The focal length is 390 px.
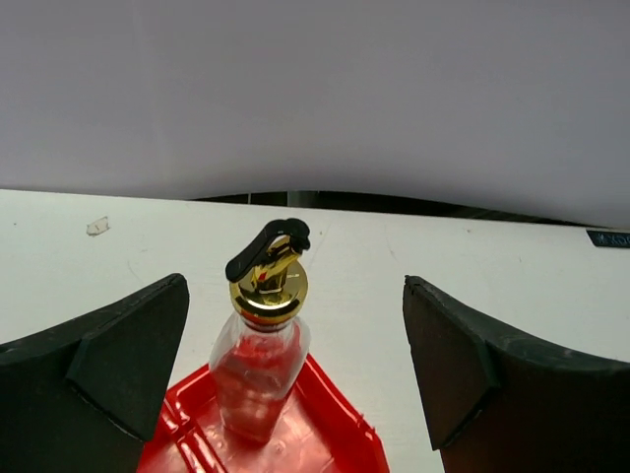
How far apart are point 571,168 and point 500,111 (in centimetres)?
16.7

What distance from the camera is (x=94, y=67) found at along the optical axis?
1.283 feet

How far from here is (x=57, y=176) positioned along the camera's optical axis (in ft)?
1.625

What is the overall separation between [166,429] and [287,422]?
126mm

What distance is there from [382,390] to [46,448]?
15.34 inches

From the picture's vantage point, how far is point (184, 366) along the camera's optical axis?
40.1cm

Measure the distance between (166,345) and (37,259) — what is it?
16.29 inches

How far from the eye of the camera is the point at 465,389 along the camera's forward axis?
0.089 metres

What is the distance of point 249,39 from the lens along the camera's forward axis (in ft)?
1.250

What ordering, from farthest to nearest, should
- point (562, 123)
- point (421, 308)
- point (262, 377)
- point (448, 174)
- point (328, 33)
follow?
point (448, 174) > point (562, 123) > point (328, 33) > point (262, 377) > point (421, 308)

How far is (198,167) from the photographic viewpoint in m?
0.515

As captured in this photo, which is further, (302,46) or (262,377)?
(302,46)

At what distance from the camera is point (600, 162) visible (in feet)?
1.717

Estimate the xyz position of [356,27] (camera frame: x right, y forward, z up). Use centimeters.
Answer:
(4.8, 37.4, 20.8)

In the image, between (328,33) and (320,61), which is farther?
(320,61)

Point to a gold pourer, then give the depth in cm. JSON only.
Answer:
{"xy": [270, 296], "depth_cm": 16.7}

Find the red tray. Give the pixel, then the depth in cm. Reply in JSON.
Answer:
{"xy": [336, 448], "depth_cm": 36.9}

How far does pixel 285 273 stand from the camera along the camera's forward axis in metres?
0.162

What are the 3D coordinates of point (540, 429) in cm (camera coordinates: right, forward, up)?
(3.8, 6.1, -3.0)
